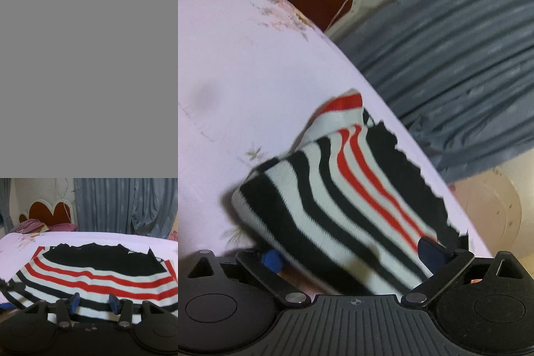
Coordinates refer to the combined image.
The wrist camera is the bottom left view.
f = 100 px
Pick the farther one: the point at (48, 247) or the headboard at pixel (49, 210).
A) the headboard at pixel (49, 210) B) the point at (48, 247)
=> A
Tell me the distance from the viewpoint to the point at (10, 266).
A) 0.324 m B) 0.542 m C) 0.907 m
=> A
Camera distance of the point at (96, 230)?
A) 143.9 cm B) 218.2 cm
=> A
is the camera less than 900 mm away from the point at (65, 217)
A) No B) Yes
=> A
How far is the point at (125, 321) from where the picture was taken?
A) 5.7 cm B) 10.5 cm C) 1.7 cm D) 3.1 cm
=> A
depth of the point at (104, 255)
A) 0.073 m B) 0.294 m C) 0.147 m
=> B
